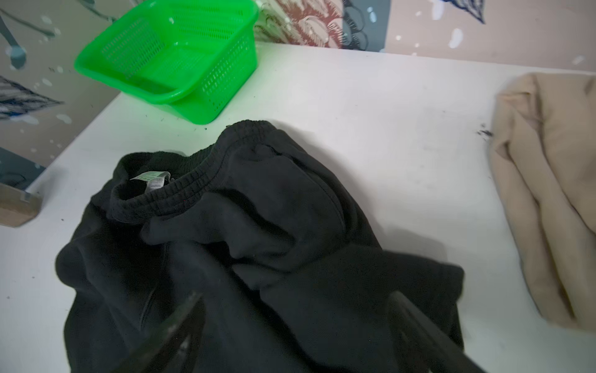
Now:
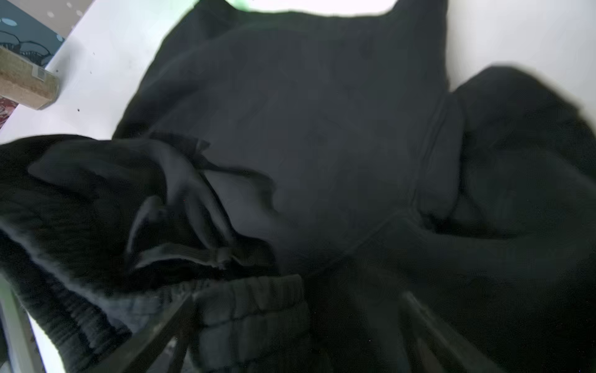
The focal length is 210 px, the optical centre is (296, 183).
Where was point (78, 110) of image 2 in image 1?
[62, 219]
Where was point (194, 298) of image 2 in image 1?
on the gripper
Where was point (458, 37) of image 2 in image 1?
[317, 141]
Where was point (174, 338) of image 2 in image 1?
on the gripper
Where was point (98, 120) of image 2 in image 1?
hidden
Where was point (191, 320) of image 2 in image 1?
on the gripper
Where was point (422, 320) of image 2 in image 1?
on the gripper
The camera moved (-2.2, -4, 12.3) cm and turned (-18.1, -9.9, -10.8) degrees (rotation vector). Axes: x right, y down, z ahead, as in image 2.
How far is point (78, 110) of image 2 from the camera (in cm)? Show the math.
Match in image 1: (62, 219)
Lens distortion: small
Without the rotation = (62, 219) rotated by (18.1, 9.9, 10.8) degrees = (130, 116)
Disparity in x = 130 - 78 = 52 px
Pixels from centre = 130 - 296 = -166 px
Depth = (focal length * move right - pixels from centre * move ahead) / disparity = (210 * (-2.2) - (-166) * 12.3) / 52 = (-462 - (-2041.8)) / 52 = 1579.8 / 52 = 30.4 cm
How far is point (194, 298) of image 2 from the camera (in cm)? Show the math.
Match in image 1: it moves with the camera, so can't triangulate
Estimated depth ≈ 9.6 cm
